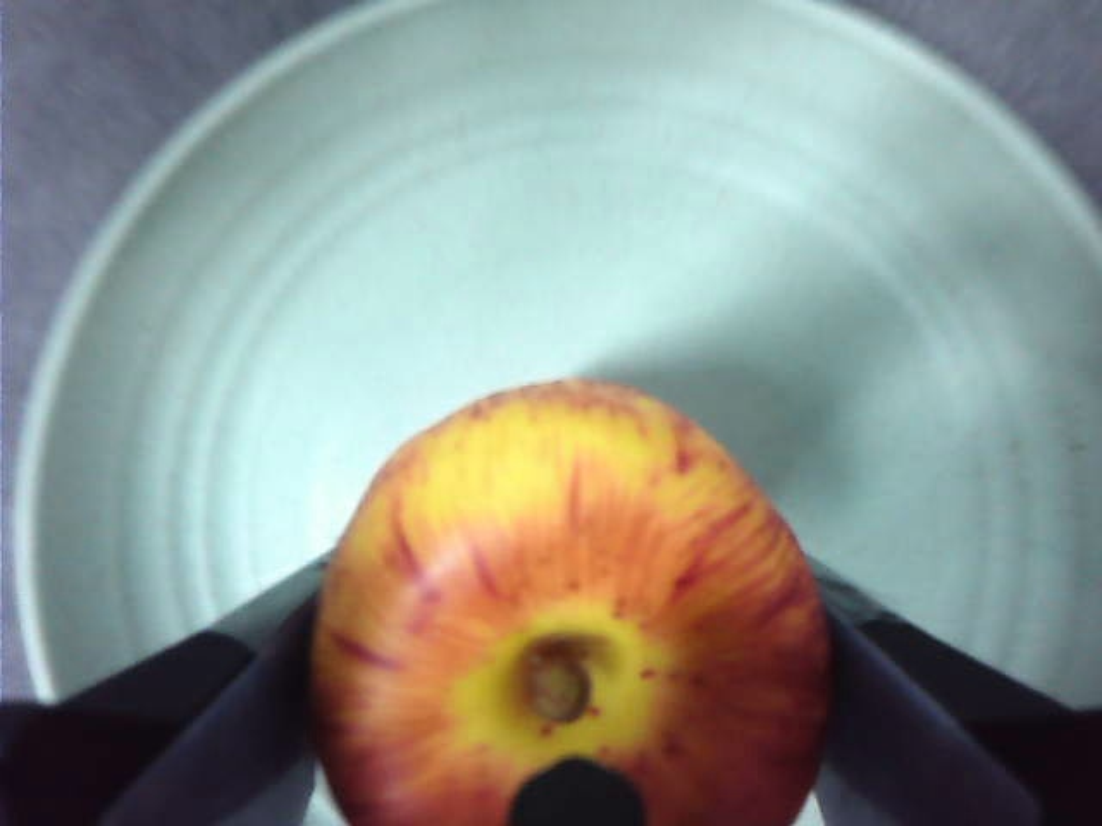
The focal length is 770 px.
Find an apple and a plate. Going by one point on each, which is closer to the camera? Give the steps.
Apple: pixel (569, 587), depth ≈ 8.3 cm
Plate: pixel (519, 226), depth ≈ 15.1 cm
Compare the depths: 8.3 < 15.1
Answer: apple
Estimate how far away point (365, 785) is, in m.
0.085
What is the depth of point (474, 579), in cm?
8.2
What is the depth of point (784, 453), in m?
0.149
